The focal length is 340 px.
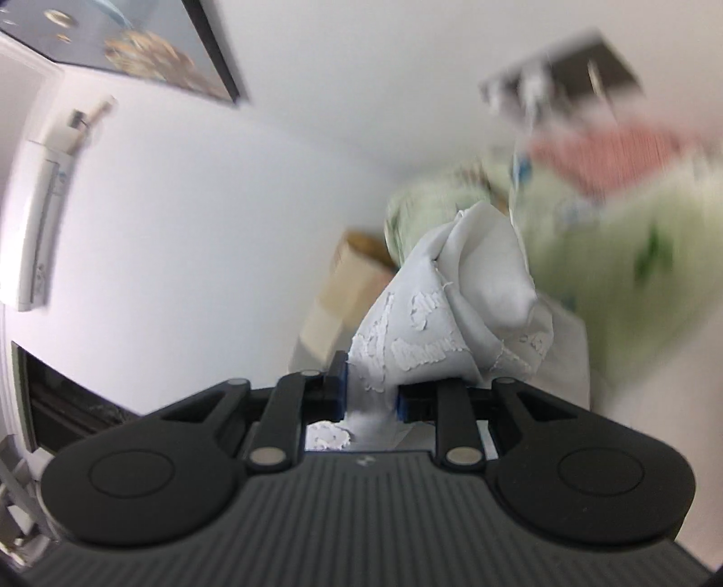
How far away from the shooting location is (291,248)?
1.407 metres

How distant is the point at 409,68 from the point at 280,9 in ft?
0.784

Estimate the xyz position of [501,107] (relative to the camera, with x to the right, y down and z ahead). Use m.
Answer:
(0.186, -0.238, 0.394)

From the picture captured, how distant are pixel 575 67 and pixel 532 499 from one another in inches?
16.80

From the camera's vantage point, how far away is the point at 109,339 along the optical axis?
1304 millimetres

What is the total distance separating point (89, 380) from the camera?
1.306m

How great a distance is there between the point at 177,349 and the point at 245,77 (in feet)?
4.027

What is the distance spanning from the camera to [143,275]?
50.94 inches

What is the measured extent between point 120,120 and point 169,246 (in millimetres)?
679

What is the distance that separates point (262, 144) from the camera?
129.6 centimetres

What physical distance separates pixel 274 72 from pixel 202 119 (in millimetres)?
759

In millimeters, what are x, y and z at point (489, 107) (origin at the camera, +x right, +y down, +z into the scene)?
(206, -292, 487)

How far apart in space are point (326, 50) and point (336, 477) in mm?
642

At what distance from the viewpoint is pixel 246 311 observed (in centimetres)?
142.0

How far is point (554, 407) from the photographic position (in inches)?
2.88

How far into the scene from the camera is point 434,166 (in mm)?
935

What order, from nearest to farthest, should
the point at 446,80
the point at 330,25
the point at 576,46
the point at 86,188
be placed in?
the point at 576,46 < the point at 330,25 < the point at 446,80 < the point at 86,188

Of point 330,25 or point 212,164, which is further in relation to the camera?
point 212,164

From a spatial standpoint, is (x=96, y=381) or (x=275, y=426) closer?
(x=275, y=426)

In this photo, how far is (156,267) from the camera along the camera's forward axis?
1.303m

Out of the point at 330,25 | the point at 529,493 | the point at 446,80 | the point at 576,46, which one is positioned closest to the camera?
the point at 529,493

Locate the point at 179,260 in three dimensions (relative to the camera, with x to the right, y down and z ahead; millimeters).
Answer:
(-829, -85, 1320)

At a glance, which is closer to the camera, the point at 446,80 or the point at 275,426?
the point at 275,426
